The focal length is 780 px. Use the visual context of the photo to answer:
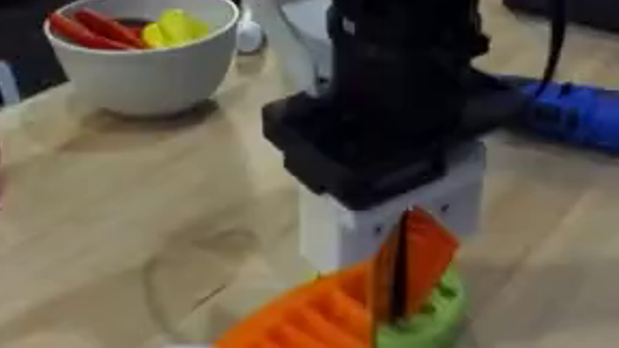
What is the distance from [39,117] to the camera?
67.9 cm

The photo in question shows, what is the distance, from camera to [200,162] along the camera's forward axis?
600 millimetres

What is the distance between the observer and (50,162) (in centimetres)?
61.0

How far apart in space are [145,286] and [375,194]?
20.9 centimetres

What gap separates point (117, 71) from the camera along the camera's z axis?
0.61m

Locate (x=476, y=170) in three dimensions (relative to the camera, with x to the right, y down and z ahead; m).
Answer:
(0.074, -0.001, 0.344)

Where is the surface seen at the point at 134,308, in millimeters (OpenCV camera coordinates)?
(-101, 78, 453)

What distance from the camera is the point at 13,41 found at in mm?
3210

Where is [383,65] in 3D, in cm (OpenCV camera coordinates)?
(2.8, -4.0, 29.9)

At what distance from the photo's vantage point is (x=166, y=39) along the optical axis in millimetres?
668

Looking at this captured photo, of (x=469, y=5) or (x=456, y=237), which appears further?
(x=456, y=237)

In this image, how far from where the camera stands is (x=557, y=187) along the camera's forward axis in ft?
1.78

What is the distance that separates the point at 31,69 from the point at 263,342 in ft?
9.82

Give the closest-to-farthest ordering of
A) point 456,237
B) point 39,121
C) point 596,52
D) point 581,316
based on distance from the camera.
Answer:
point 456,237, point 581,316, point 39,121, point 596,52

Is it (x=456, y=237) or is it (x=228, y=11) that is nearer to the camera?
(x=456, y=237)

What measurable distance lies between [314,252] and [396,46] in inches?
4.18

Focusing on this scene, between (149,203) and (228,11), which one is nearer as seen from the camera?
(149,203)

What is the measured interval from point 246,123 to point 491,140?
198mm

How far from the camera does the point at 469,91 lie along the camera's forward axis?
332mm

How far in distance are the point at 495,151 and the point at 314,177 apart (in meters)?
0.31

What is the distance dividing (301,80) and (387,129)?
0.173ft

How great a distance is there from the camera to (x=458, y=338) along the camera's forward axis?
0.41 meters

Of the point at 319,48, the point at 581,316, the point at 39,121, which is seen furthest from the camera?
the point at 39,121
